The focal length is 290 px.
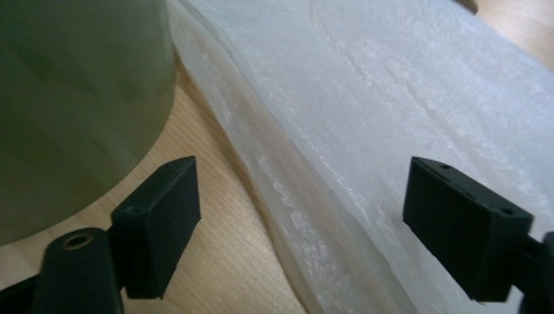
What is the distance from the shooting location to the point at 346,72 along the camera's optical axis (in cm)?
18.3

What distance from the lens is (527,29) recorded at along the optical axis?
23.3cm

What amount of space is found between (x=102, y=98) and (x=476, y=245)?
121 mm

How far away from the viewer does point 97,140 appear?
0.106m

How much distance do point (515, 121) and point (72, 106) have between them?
0.763 feet

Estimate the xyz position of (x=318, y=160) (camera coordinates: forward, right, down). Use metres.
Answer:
(0.147, 0.022, 0.002)

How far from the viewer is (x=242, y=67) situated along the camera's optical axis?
173mm

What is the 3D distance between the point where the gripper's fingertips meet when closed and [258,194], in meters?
0.030

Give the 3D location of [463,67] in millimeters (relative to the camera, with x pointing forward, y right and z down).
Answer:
(199, 132, -63)

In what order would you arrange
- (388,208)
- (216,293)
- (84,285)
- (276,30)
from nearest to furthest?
(84,285) → (216,293) → (388,208) → (276,30)

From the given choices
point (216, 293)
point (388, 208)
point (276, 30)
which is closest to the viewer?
point (216, 293)

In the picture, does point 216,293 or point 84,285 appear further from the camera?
point 216,293

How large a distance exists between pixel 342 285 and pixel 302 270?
0.058 feet

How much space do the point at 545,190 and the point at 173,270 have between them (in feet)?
0.622

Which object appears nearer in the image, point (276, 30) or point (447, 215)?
point (447, 215)

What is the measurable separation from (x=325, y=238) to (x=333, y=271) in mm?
14

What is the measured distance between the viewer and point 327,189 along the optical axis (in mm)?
139

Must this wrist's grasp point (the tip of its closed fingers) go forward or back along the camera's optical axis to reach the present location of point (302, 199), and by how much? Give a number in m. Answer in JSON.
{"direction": "forward", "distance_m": 0.023}

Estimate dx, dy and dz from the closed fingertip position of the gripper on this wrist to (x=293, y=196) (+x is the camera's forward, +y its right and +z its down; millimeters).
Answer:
(23, -1, 13)

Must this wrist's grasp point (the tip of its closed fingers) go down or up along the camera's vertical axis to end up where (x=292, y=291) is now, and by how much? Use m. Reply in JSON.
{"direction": "down", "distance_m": 0.048}

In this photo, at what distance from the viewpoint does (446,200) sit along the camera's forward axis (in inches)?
3.14

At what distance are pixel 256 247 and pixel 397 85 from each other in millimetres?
135

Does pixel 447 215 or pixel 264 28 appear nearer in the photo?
pixel 447 215

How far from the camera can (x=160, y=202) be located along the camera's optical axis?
0.227ft

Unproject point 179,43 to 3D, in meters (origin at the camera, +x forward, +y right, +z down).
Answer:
(0.176, -0.060, -0.070)

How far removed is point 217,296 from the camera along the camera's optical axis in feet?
0.364

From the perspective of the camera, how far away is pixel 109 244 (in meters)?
0.060
